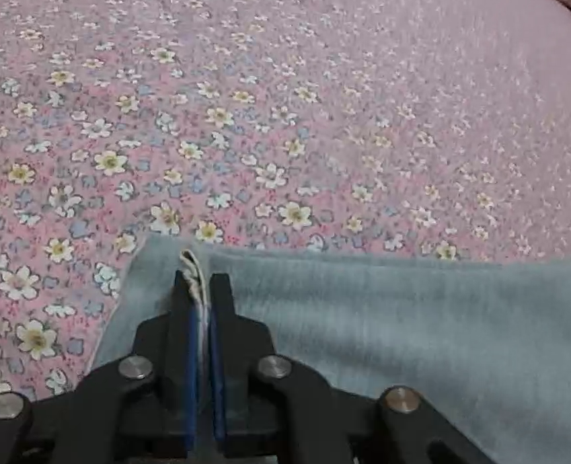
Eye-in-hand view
Please compare the spot at pixel 95,45 and the spot at pixel 229,356 and say which is nearer to the camera.
Answer:
The spot at pixel 229,356.
Measure the straight-line distance from the spot at pixel 9,454 to the spot at pixel 95,45.
Answer:
~18.5 cm.
How far off is the spot at pixel 9,454 from whoever took this picture?
Answer:
~4.8 cm.
